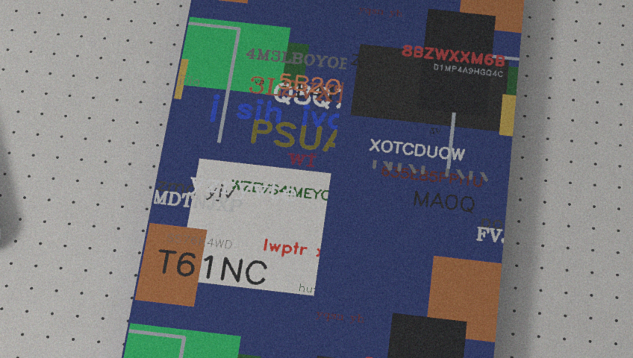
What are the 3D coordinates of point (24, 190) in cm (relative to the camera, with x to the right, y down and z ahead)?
(-11.4, 0.5, 71.0)

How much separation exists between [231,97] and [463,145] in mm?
94

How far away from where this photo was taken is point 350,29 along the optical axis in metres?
0.736

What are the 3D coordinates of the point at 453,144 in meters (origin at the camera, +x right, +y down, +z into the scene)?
(0.054, -0.014, 0.710)

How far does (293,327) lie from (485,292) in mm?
73

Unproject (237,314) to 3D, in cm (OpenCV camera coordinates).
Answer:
(-2.9, 5.0, 67.4)

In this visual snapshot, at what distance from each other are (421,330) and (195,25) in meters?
0.161

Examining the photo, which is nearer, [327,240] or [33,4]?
[327,240]

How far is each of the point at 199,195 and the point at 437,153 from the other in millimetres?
94

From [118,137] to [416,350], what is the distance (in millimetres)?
151

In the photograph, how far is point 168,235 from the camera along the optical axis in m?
0.690

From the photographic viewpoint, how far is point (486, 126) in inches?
28.11

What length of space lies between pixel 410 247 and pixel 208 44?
12.2 centimetres

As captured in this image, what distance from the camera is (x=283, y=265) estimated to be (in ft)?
2.243

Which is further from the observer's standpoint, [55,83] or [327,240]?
[55,83]

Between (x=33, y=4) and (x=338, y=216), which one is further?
(x=33, y=4)

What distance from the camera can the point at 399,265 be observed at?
2.244 feet

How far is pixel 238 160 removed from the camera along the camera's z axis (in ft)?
2.315

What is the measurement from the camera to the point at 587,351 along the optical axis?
0.678 metres

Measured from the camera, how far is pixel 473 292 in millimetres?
679

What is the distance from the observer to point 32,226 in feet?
2.304
